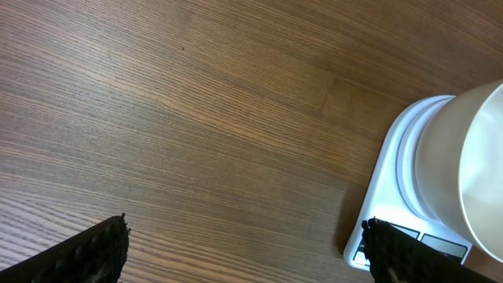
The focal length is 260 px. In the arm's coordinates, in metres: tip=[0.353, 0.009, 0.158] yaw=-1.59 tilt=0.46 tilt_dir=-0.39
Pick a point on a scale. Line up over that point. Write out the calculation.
Scale: at (394, 203)
Where the gripper would land: (221, 170)
Error right in the picture ~ 0.187 m
Error up in the picture ~ -0.036 m
Picture right, in the arm's axes = (cos(yaw), sin(yaw)) = (cos(-1.59), sin(-1.59)) = (-0.019, -1.000)
Picture up, in the arm's axes = (-sin(yaw), cos(yaw)) = (1.000, -0.019)
Move = error right * picture right + error up * picture up = 0.187 * (-0.019, -1.000) + (-0.036) * (1.000, -0.019) = (-0.040, -0.186) m
Goal = tip + move = (0.353, 0.009) + (-0.040, -0.186) = (0.313, -0.177) m
Length of the move = sqrt((-0.040)**2 + (-0.186)**2) = 0.190 m
Lined up to begin with (within 0.02 m)? 0.190 >= 0.02, so no
